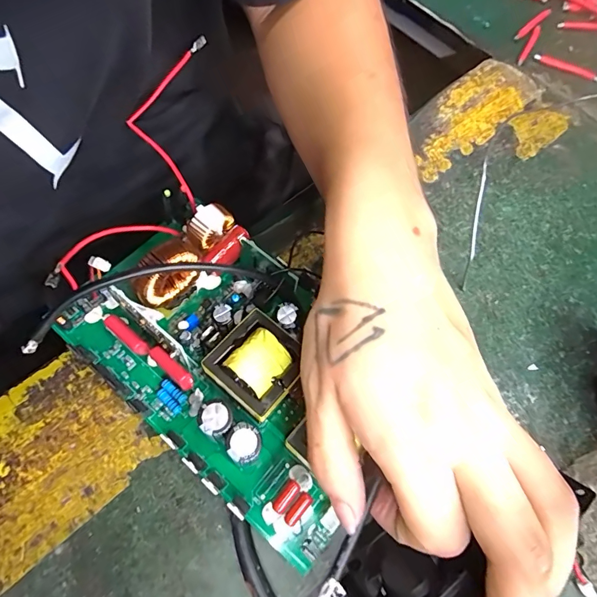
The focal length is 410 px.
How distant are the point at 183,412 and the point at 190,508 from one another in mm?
51

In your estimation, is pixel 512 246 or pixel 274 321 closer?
pixel 274 321

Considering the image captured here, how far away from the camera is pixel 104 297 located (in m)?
0.258

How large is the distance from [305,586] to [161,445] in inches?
4.24

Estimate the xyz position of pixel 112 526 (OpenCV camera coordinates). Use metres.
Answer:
(-0.099, 0.122, 0.220)

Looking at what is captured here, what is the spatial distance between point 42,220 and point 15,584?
0.677 feet

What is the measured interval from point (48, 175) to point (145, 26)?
9.9 cm

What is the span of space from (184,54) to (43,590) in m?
0.336

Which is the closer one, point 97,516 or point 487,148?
point 97,516

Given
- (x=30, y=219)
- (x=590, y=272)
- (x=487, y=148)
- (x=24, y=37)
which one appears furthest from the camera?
(x=487, y=148)

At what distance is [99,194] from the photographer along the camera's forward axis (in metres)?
0.297

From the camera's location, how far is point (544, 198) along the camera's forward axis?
0.313 meters

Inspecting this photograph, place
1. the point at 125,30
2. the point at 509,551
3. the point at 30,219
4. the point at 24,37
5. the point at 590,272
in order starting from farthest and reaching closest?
the point at 590,272 > the point at 30,219 > the point at 125,30 > the point at 24,37 > the point at 509,551

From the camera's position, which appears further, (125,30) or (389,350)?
(125,30)

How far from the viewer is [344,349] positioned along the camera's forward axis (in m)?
0.165

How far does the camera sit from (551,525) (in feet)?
0.477

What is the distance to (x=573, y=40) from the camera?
39.6cm

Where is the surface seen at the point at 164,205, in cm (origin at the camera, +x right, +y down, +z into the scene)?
(-10.8, -7.4, 33.0)

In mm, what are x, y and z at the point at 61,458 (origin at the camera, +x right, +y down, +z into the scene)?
(-134, 90, 233)

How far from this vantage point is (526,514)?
145 millimetres

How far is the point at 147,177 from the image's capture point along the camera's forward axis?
31.7 cm

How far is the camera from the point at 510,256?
0.294m

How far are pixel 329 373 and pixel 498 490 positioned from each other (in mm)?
73
